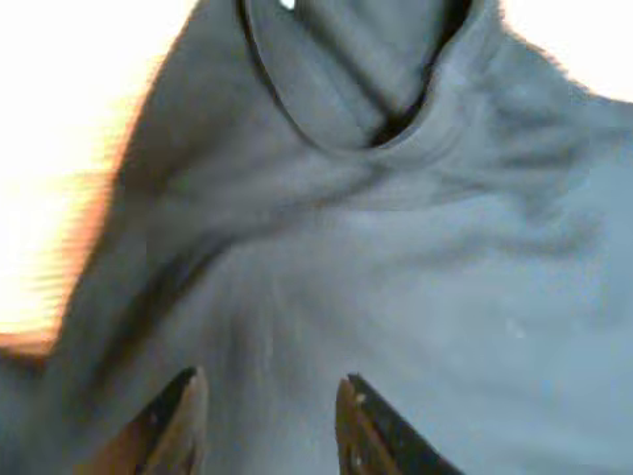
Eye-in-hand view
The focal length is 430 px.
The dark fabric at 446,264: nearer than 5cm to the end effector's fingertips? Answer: No.
